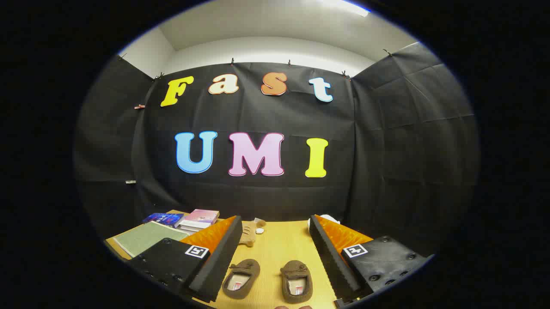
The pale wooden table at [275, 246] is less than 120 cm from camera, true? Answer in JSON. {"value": true}
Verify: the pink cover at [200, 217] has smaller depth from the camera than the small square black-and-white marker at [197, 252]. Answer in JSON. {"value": false}
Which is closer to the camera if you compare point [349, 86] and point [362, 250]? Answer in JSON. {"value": "point [362, 250]"}
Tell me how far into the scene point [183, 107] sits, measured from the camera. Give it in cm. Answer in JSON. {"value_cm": 82.0}
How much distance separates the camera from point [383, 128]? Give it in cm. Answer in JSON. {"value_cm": 73.8}
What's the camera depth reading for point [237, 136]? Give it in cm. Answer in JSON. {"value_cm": 87.4}
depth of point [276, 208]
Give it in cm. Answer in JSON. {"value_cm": 89.8}
